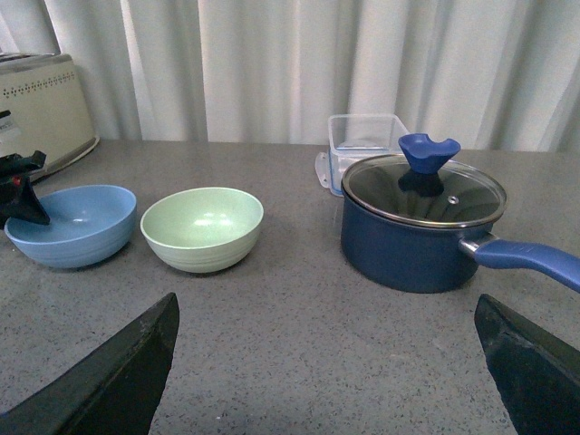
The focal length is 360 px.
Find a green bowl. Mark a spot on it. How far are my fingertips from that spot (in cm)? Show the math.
Where the fingertips would meet: pixel (318, 302), depth: about 10.0 cm
Green bowl: pixel (202, 230), depth: about 45.8 cm
Forward = object depth - fingertip depth = 45.8 - 10.0 = 35.8 cm
Right of the fingertips: about -12.0 cm
Down from the fingertips: about -1.1 cm
Total distance = sqrt(forward^2 + right^2 + down^2) = sqrt(35.8^2 + (-12.0)^2 + (-1.1)^2) = 37.8 cm
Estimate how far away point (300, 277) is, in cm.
39.8
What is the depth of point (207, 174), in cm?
64.2
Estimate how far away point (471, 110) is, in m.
0.710
